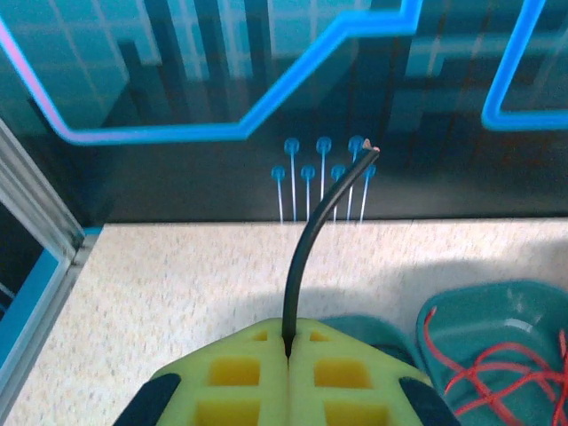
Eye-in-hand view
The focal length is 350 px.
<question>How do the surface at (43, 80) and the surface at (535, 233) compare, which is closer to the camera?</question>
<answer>surface at (43, 80)</answer>
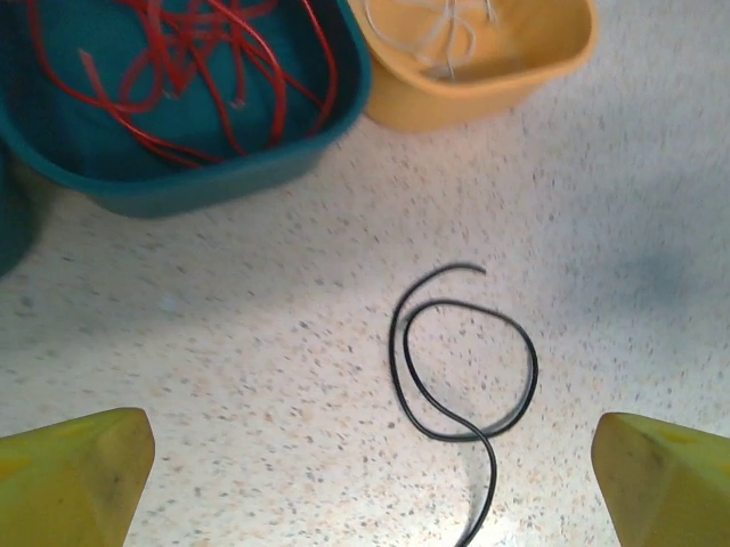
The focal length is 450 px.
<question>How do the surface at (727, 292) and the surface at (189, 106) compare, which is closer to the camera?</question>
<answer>surface at (189, 106)</answer>
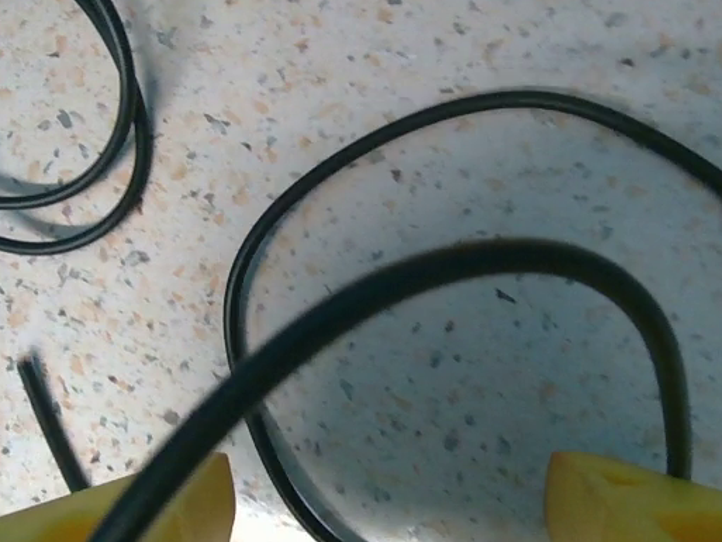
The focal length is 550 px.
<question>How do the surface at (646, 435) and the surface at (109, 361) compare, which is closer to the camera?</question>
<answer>surface at (646, 435)</answer>
